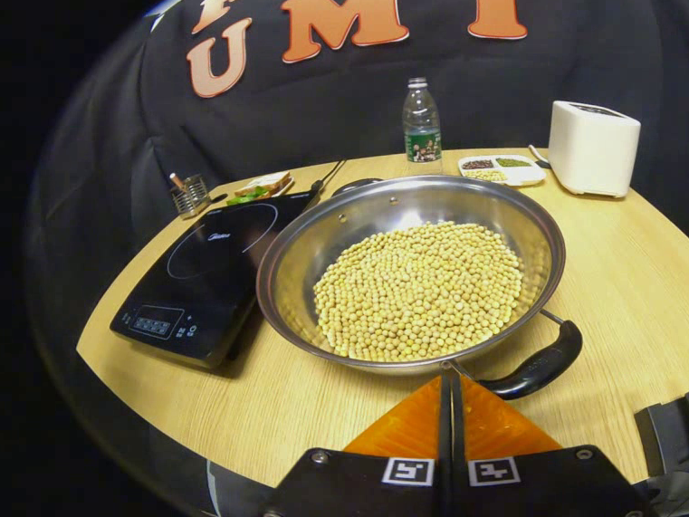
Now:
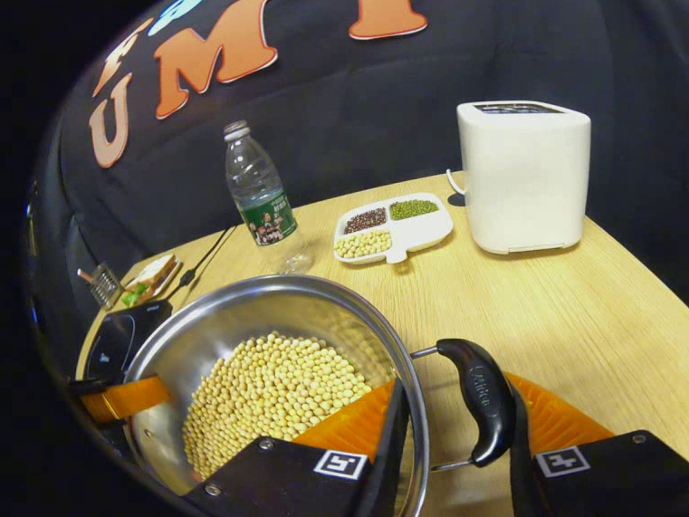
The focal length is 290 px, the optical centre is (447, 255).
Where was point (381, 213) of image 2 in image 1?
[489, 162]
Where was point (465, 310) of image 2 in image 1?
[557, 215]
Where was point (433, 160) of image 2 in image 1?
[517, 138]
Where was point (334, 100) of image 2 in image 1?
[449, 78]
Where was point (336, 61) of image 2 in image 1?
[453, 48]
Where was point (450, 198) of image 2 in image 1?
[537, 162]
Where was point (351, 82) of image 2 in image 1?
[465, 68]
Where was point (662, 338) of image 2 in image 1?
[670, 246]
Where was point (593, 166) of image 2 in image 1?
[637, 163]
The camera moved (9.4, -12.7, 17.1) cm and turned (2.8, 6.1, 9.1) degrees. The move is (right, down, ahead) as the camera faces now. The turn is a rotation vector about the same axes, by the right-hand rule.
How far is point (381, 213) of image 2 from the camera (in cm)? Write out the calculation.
Match in image 1: (489, 162)
Lens distortion: too large to triangulate
Estimated depth ≈ 43.9 cm
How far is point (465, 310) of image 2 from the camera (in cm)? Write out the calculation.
Match in image 1: (557, 215)
Lens distortion: too large to triangulate
Estimated depth ≈ 26.2 cm
